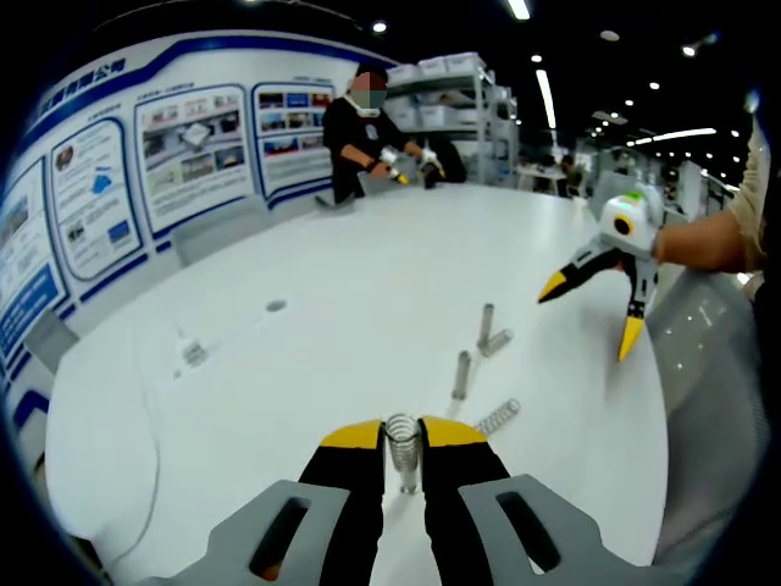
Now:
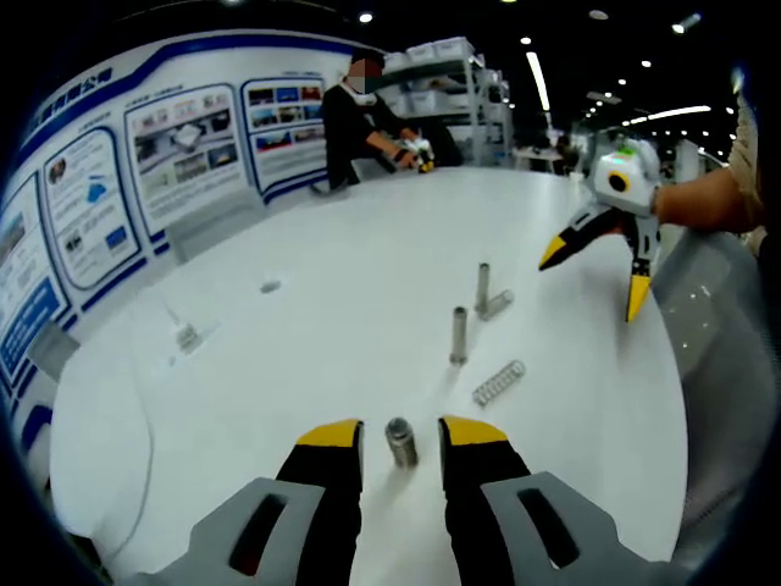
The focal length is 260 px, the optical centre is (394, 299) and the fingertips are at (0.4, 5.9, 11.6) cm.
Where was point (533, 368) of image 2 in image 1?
[528, 405]
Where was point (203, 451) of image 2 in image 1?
[211, 467]
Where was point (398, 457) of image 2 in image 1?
[403, 481]
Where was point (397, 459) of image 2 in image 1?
[402, 483]
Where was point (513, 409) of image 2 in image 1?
[507, 444]
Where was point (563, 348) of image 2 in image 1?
[556, 386]
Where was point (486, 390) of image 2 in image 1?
[484, 426]
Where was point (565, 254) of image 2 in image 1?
[565, 289]
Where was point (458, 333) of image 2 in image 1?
[461, 374]
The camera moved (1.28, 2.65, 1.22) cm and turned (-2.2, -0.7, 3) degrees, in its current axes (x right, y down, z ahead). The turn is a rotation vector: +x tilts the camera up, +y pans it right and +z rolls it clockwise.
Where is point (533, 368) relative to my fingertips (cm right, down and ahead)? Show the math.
In image 1: (528, 405)
Lens distortion: too large to triangulate
Depth ≈ 21.1 cm
Right of the camera ≈ 12.9 cm
Down from the camera ≈ 6.4 cm
Offset = (right, down, depth) − fingertips = (12.9, 6.4, 21.1) − (0.4, 5.9, 11.6) = (12.5, 0.5, 9.5) cm
Is that point where the fingertips would close? no
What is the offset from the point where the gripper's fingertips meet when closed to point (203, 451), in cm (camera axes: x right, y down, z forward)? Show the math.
In image 1: (211, 467)
Lens distortion: too large to triangulate
Depth ≈ 16.2 cm
Right of the camera ≈ -18.0 cm
Down from the camera ≈ 14.3 cm
Offset = (right, down, depth) − fingertips = (-18.0, 14.3, 16.2) − (0.4, 5.9, 11.6) = (-18.4, 8.4, 4.6) cm
Is that point where the fingertips would close? no
